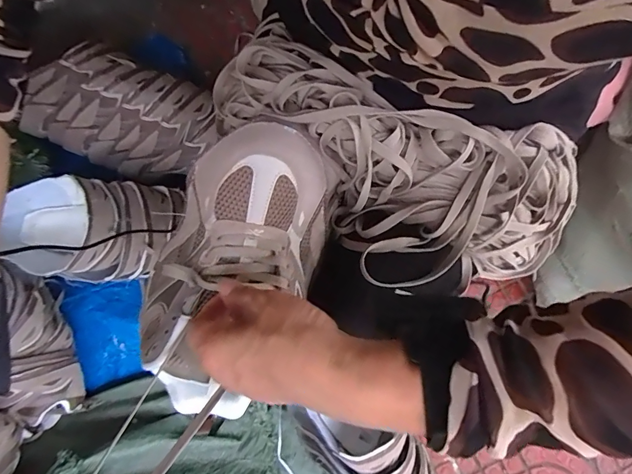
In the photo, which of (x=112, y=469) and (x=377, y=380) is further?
(x=112, y=469)

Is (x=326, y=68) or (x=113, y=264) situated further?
(x=113, y=264)

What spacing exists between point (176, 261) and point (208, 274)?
0.05 metres

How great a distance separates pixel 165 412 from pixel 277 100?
659 millimetres

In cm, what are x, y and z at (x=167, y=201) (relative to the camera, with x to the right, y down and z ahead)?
(-27.5, -6.5, 72.4)

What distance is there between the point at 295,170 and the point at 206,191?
0.241 feet

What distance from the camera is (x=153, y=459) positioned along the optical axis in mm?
683

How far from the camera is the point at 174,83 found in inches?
28.87

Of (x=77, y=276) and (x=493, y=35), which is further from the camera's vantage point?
(x=77, y=276)

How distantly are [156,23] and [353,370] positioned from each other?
99.5cm

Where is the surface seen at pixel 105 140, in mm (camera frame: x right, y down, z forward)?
(-412, -188, 762)

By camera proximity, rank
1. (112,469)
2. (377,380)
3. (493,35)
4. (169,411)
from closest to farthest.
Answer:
(493,35) → (377,380) → (112,469) → (169,411)

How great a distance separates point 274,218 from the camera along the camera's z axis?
0.31m

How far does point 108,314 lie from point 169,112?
16.48 inches

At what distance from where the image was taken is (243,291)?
25.8cm

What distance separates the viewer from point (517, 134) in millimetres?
306

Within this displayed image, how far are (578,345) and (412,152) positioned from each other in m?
0.18

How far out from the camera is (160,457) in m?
0.69

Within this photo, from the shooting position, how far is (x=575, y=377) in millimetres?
159

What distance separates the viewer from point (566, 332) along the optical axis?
17.0cm

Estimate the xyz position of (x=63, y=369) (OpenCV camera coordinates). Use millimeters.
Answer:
(-451, 237, 696)

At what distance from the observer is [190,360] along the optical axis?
11.72 inches

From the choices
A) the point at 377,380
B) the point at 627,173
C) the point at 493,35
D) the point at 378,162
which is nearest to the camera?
the point at 493,35
